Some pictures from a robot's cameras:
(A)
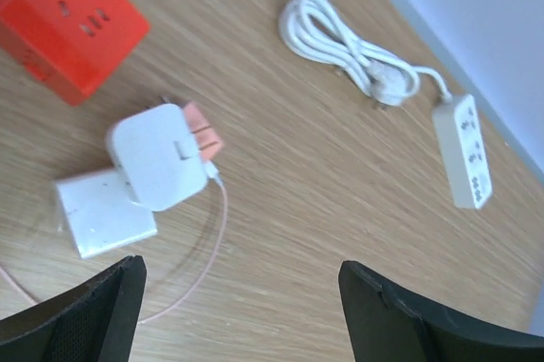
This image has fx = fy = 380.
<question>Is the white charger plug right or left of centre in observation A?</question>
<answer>Left</answer>
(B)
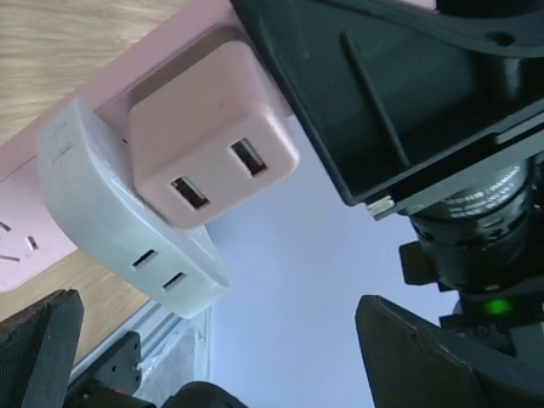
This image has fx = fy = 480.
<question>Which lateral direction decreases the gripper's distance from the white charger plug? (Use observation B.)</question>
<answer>Left</answer>
